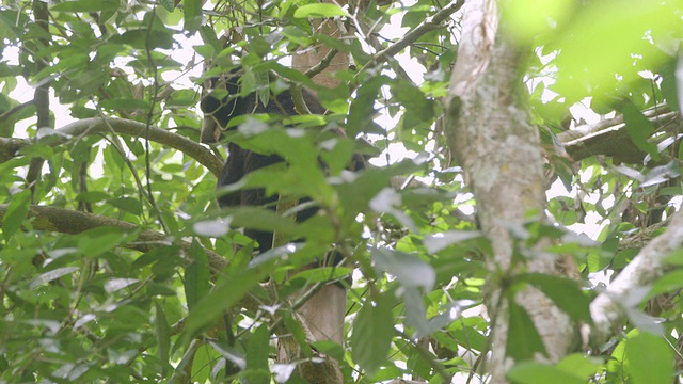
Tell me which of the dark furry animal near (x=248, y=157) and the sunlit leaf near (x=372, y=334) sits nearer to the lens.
sunlit leaf
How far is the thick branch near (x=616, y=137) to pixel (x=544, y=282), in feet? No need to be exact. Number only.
7
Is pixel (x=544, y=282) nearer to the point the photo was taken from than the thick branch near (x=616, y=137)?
yes
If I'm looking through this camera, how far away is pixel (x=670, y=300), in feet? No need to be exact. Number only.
12
